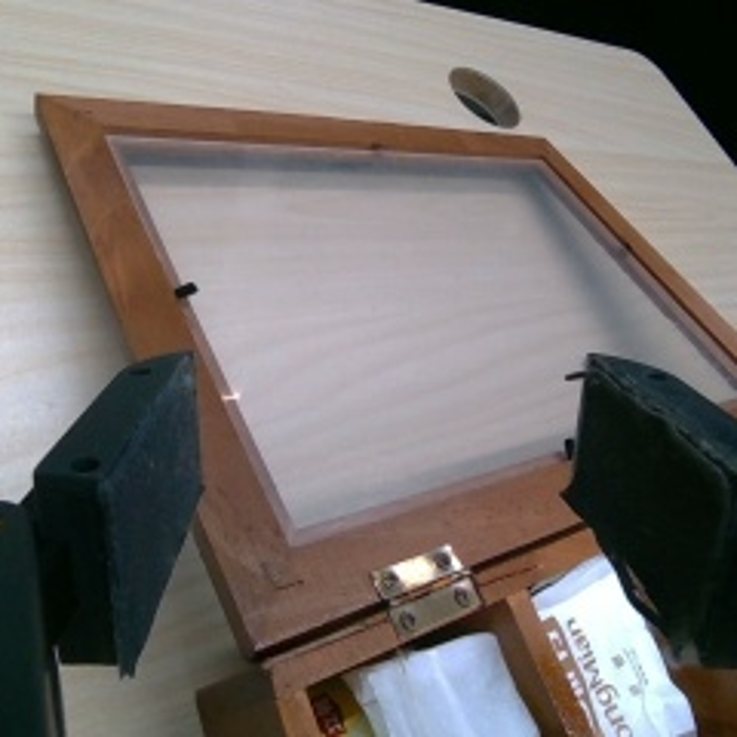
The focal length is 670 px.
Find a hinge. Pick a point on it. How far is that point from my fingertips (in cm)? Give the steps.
Where the fingertips would meet: at (395, 406), depth ≈ 11.2 cm
Hinge: at (428, 591), depth ≈ 14.9 cm
Ahead = object depth - fingertip depth = 14.9 - 11.2 = 3.7 cm
Right of the fingertips ≈ 1.1 cm
Down from the fingertips ≈ 4.3 cm
Distance = √(ahead² + right² + down²) = √(3.7² + 1.1² + 4.3²) = 5.8 cm
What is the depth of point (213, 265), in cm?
23.5
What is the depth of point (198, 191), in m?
0.25
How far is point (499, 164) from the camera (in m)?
0.34
